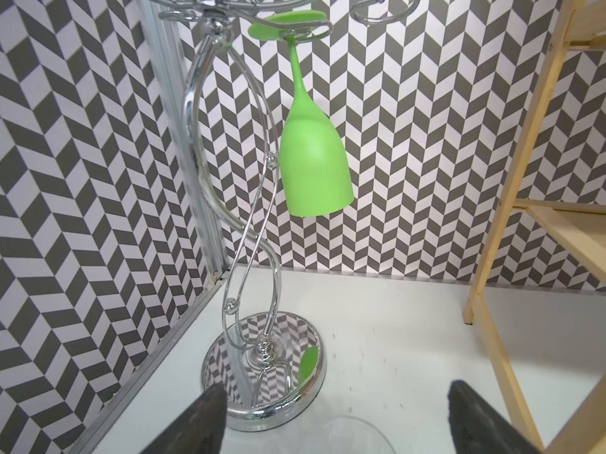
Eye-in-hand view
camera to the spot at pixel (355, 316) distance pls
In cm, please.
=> Roughly 37.5 centimetres from the viewpoint.
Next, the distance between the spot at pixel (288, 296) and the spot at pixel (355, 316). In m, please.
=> Estimated: 0.116 metres.
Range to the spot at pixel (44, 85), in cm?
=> The spot at pixel (44, 85) sits about 27.8 centimetres away.
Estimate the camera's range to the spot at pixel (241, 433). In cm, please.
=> About 24.6 centimetres.
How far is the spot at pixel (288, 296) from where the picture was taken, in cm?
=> Roughly 42.7 centimetres.
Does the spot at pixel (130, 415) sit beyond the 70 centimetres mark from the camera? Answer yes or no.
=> No
